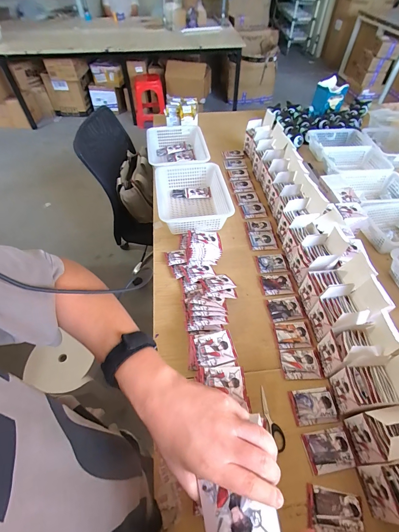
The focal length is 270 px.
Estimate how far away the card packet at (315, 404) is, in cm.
61.8
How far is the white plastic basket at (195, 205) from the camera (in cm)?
105.0
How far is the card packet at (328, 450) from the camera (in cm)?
56.7
